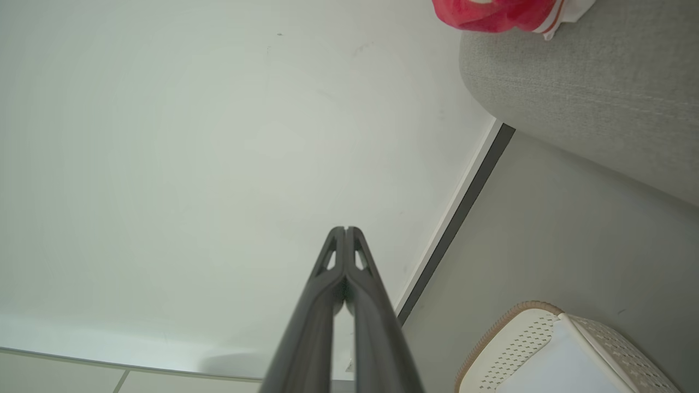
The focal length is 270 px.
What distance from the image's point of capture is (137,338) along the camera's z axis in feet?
3.11

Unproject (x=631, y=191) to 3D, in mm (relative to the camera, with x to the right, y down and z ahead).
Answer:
(459, -45, 406)

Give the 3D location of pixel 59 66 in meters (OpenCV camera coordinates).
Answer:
(-0.591, -0.314, 0.509)

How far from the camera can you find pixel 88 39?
493 millimetres

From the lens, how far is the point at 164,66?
0.53 m

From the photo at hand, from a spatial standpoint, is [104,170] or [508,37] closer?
[508,37]

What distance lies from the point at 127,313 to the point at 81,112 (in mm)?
660

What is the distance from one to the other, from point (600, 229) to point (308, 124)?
60.3 cm

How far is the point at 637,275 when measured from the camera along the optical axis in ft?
1.23

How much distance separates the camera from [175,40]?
20.12 inches

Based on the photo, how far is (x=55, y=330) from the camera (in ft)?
2.94

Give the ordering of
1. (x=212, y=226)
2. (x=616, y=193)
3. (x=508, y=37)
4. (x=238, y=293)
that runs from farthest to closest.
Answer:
1. (x=238, y=293)
2. (x=212, y=226)
3. (x=616, y=193)
4. (x=508, y=37)

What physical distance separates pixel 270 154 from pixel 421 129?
37.1 cm

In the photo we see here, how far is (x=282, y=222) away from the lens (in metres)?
0.74

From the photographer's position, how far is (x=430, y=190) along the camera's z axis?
2.381 feet

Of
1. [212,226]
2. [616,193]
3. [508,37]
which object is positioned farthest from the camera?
[212,226]

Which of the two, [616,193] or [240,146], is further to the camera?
[240,146]

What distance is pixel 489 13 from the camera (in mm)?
189

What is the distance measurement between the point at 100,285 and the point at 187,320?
0.28 metres

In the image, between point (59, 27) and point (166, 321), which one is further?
point (166, 321)

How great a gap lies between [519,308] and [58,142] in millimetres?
1001

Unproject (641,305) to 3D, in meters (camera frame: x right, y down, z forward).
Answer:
(0.432, 0.127, 0.364)

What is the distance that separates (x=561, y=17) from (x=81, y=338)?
1477mm
